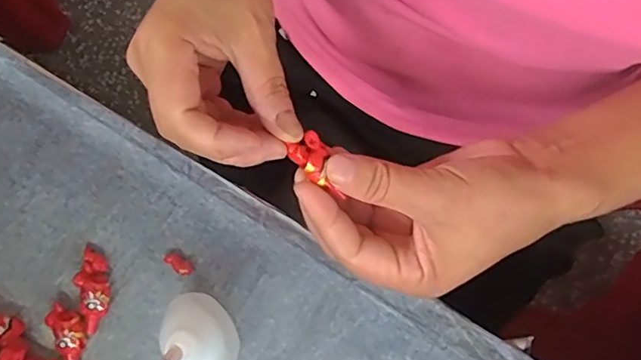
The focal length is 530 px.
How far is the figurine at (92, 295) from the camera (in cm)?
31.1
